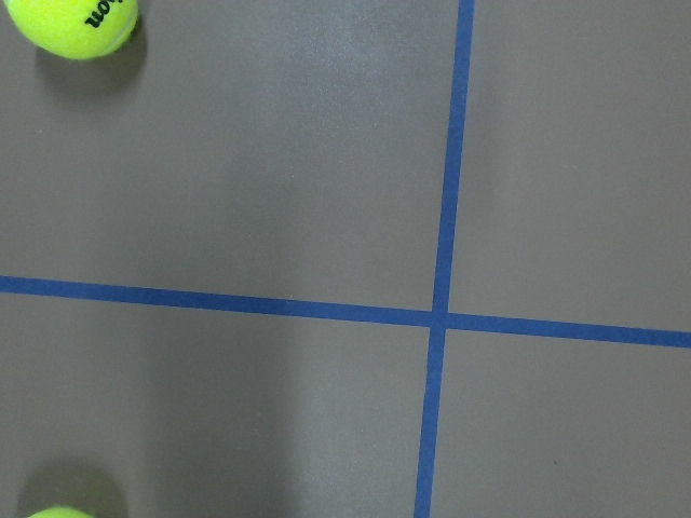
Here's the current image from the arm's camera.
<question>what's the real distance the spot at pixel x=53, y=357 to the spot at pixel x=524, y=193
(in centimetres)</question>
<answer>Somewhere around 31.2 cm.</answer>
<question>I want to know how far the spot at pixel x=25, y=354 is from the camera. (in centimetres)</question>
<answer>Somewhere near 30.8 cm.</answer>
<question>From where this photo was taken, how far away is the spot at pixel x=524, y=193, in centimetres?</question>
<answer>31.5 cm or so.</answer>
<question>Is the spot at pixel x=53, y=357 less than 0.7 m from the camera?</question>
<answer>yes</answer>
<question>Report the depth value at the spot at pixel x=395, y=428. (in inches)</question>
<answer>12.4 in.</answer>
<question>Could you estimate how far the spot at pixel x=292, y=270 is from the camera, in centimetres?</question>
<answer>Approximately 31.2 cm.</answer>
